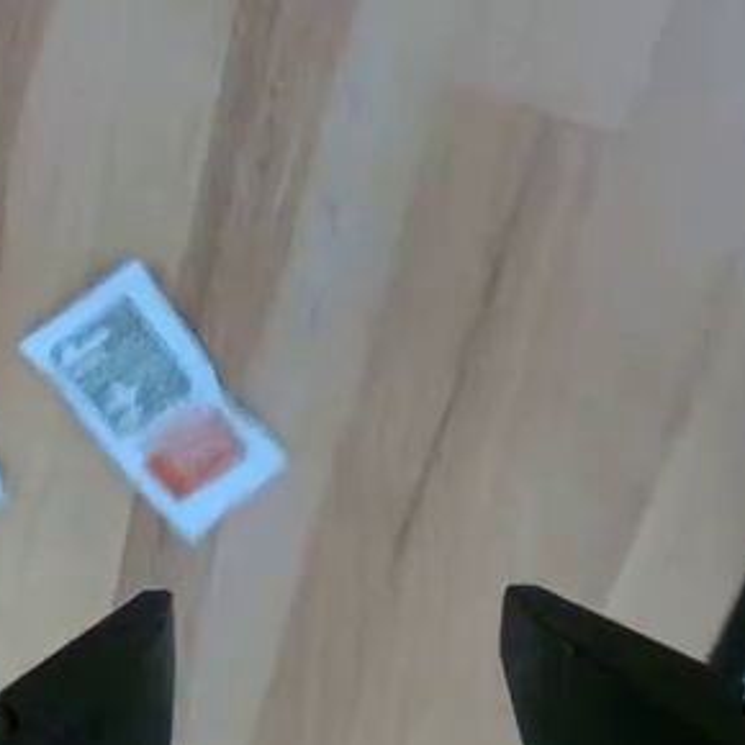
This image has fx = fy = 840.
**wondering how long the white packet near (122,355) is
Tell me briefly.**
I'd say 2.3 inches.

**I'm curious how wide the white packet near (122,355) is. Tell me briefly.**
Around 1.2 inches, I'd say.

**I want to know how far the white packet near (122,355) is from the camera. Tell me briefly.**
It's about 7.2 inches away.

